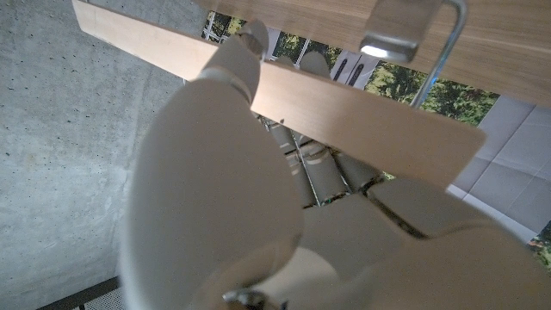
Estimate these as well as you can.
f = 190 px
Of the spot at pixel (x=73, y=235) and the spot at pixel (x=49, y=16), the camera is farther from the spot at pixel (x=73, y=235).
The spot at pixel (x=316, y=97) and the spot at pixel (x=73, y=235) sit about one hundred thirty-five centimetres from each other.
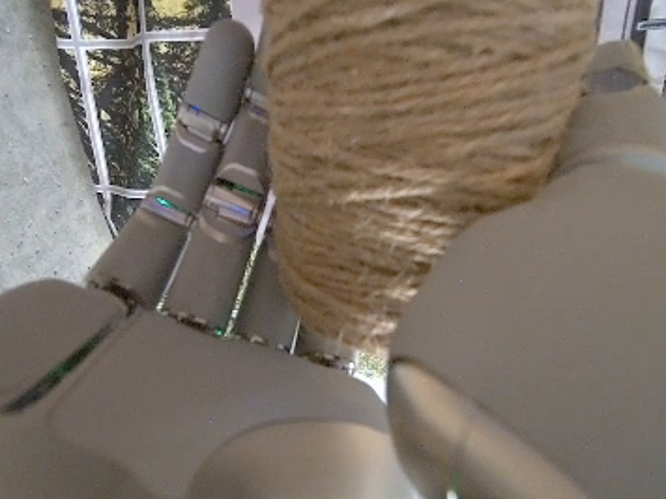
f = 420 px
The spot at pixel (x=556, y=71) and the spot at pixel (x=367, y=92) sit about three centimetres from each other.
